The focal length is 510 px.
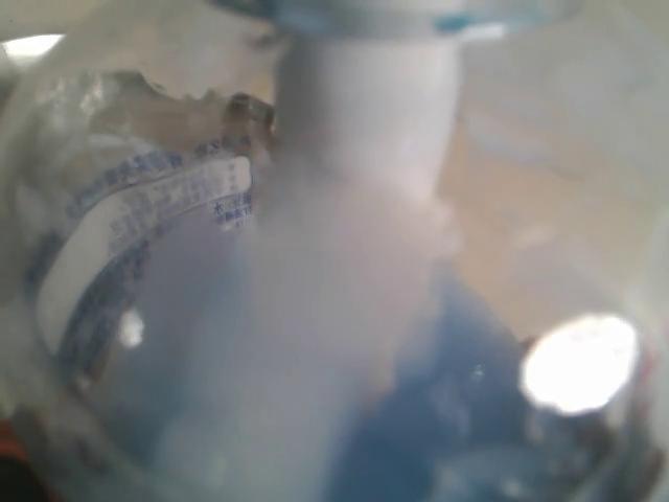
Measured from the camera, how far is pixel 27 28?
1.116 feet

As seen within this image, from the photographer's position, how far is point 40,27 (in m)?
0.344

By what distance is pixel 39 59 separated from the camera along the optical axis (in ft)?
1.035

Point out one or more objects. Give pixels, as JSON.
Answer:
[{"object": "bottle", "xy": [209, 260]}]
